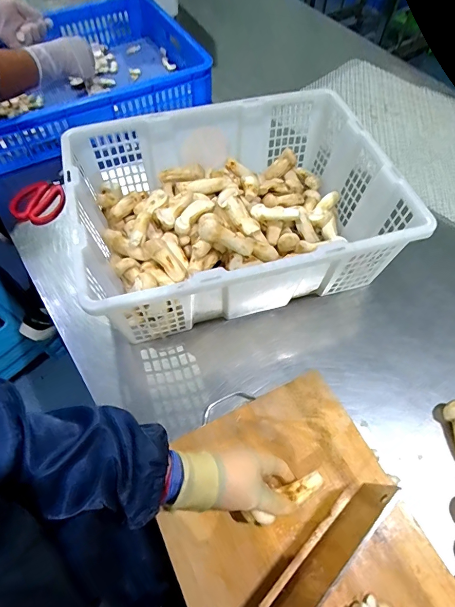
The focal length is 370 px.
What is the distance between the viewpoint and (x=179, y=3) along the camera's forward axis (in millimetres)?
1002

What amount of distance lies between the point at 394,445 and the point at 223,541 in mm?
259

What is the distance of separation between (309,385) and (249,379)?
87mm

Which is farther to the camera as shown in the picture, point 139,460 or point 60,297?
point 60,297

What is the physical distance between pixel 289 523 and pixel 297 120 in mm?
639

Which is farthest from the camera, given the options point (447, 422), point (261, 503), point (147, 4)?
point (147, 4)

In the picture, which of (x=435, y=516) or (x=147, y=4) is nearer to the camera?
(x=435, y=516)

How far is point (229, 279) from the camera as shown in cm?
44.9

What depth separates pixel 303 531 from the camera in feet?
1.43

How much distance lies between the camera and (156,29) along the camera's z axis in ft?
2.97

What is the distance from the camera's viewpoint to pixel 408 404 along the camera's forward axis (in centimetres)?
53.5

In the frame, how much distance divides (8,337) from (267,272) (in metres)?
0.95

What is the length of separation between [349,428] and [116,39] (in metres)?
1.05

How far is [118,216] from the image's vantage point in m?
0.62

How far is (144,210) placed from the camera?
58.6cm

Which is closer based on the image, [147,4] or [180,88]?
[180,88]

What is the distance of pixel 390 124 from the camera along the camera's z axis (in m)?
0.85

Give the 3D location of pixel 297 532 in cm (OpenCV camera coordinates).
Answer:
(8.2, 26.8, 43.6)

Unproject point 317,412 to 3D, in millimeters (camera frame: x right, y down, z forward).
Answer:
(123, 148, 508)

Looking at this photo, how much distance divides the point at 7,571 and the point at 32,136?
0.78m

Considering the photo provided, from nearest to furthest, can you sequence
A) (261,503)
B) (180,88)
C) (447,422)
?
(261,503) → (447,422) → (180,88)

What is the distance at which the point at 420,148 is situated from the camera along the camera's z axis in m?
0.82

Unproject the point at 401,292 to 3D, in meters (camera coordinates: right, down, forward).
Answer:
(0.297, -0.018, 0.633)
